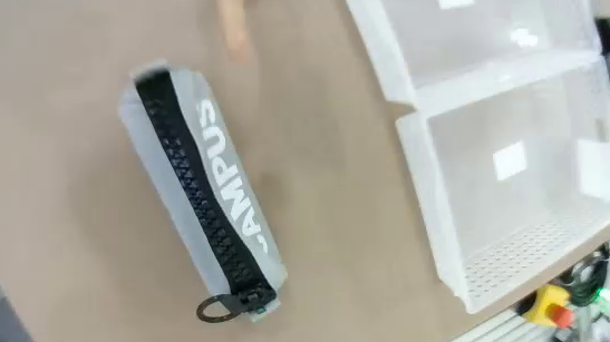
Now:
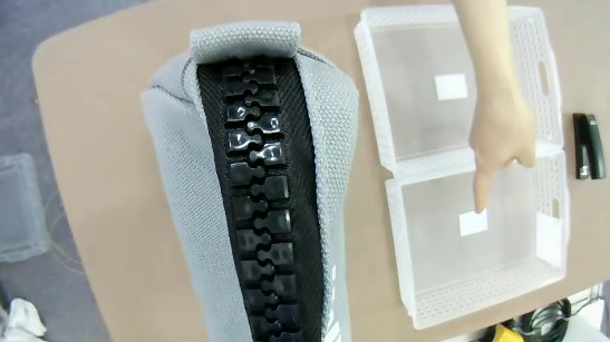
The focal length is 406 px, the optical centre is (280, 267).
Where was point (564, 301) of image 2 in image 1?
[608, 240]
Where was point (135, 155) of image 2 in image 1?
[47, 151]
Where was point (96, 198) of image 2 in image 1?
[10, 221]
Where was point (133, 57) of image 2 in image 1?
[25, 23]
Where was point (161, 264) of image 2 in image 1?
[112, 292]
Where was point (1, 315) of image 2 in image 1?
out of view
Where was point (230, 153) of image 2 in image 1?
moved
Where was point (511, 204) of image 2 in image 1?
[547, 132]
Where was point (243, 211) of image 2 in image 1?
moved
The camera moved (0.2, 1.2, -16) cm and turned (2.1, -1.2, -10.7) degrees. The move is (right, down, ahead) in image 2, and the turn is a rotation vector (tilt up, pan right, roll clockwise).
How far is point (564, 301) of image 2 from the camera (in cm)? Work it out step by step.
Same point in image 1: (608, 240)
Lens distortion: too large to triangulate
Depth ≈ 78.6 cm
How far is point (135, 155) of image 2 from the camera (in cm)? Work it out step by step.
Same point in image 1: (47, 151)
Lens distortion: too large to triangulate
Depth ≈ 49.0 cm
